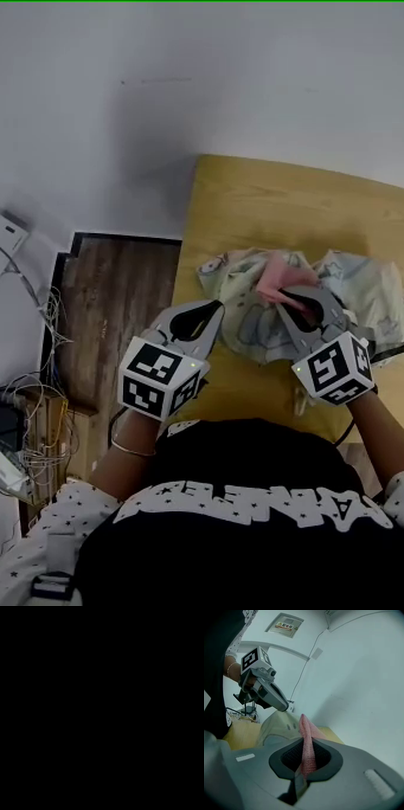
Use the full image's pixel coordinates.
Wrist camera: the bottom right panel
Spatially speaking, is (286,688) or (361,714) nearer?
(361,714)

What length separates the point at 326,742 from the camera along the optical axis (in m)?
0.082

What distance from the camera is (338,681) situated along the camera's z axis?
0.415 meters

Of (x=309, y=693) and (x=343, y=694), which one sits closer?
(x=343, y=694)

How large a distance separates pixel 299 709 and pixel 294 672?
621mm

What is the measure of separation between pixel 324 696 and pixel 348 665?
0.351 meters

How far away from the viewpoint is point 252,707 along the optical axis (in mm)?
832

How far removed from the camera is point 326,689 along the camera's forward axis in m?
0.539

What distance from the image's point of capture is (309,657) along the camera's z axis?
75.1 centimetres

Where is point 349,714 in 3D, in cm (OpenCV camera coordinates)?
(29.1, 2.8, 31.5)

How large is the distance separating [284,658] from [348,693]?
968 millimetres

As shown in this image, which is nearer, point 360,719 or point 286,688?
point 360,719

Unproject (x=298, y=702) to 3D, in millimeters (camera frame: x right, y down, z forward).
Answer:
(-97, -147, 1070)

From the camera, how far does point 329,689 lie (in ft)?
1.619

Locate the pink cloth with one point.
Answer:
(307, 743)

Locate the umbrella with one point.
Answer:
(277, 723)

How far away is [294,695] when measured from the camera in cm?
102.3

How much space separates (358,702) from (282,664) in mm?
1020

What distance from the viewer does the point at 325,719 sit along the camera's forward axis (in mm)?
498
